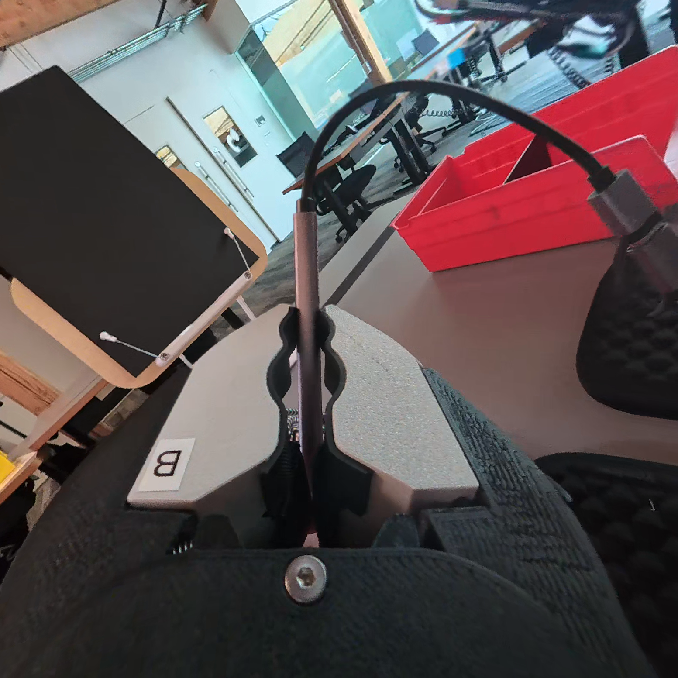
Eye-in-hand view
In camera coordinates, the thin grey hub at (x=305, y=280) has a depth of 4.8 inches.
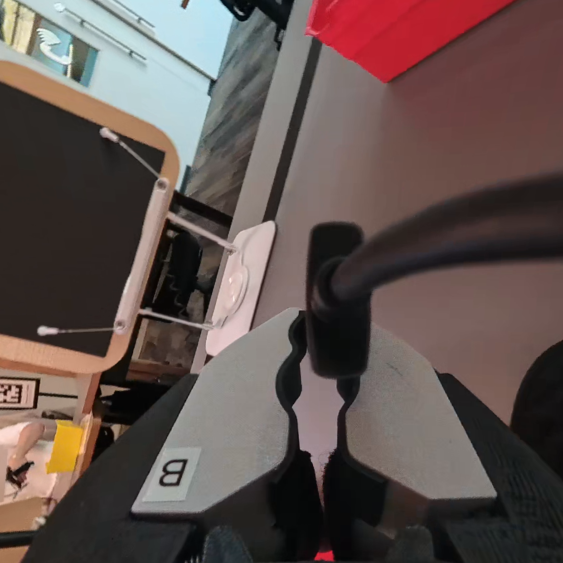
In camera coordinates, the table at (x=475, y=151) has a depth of 11.7 inches.
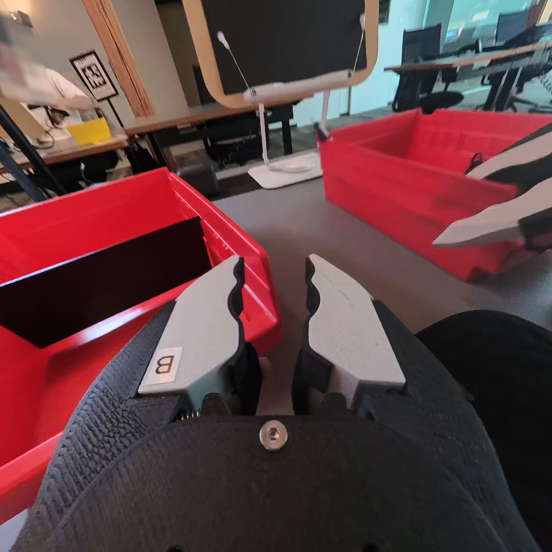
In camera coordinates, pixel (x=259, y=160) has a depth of 126.4 inches.
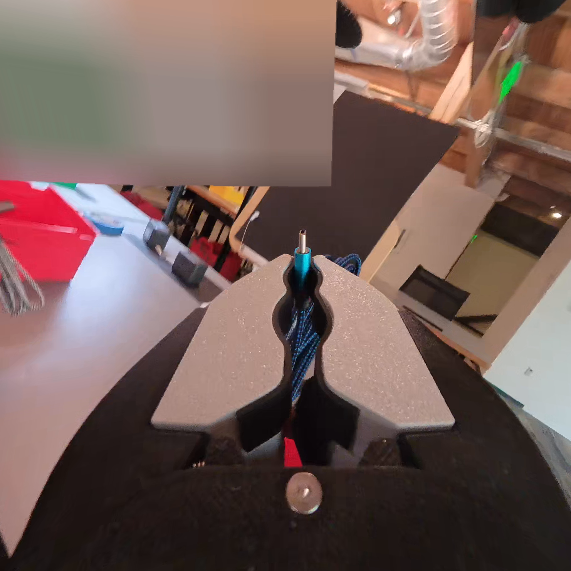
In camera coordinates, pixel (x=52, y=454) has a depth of 12.2 inches.
